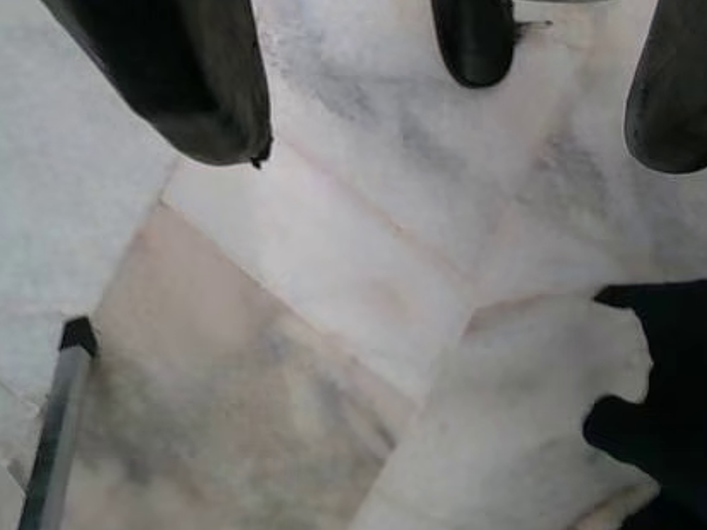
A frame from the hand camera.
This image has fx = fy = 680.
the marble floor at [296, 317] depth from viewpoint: 0.65 metres
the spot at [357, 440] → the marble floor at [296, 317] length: 0.13 metres
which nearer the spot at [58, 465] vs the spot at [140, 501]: The spot at [58, 465]
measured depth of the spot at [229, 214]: 0.64 metres
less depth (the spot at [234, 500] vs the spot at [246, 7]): The spot at [246, 7]
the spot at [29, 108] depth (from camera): 0.63 metres
